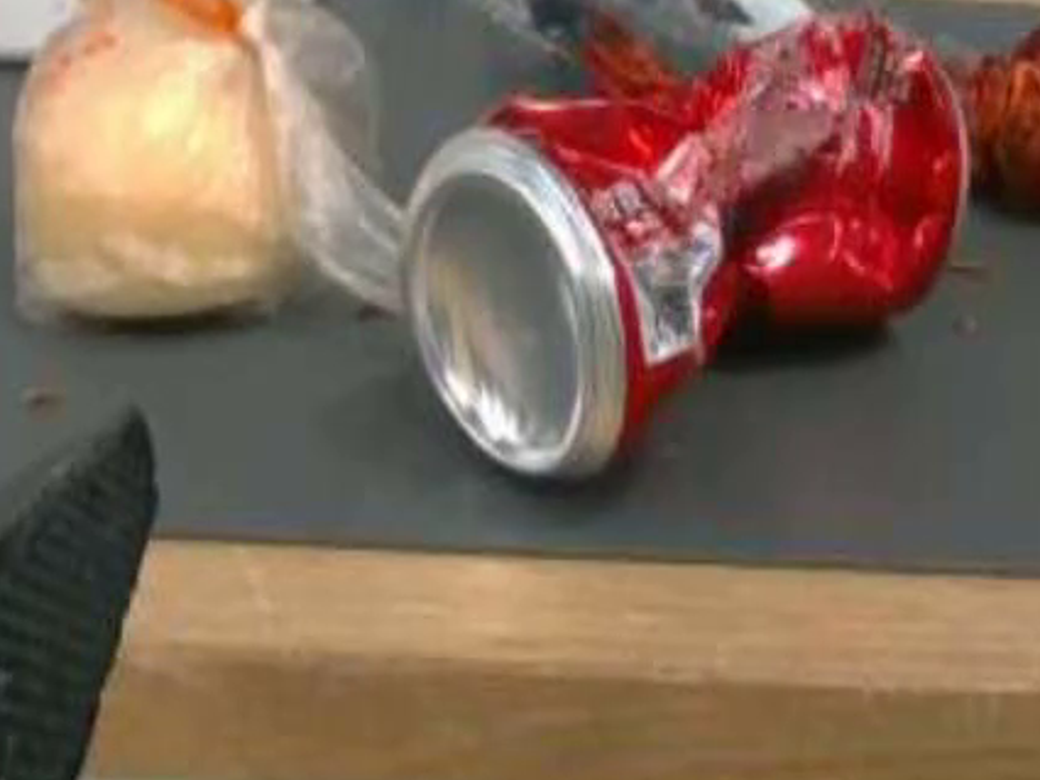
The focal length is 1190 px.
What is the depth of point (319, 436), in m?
0.252
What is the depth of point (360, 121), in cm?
30.1
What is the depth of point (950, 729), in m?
0.209
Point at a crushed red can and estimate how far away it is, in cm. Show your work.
Position in the image: (781, 191)
Opposite edges: (422, 354), (947, 80)
Apparent span = sqrt((947 - 422)**2 + (354 - 80)**2) = 592 px
Physical span ~ 13.4 cm
Distance = focal length * physical span / apparent span = 1190 * 13.4 / 592 = 26.9 cm
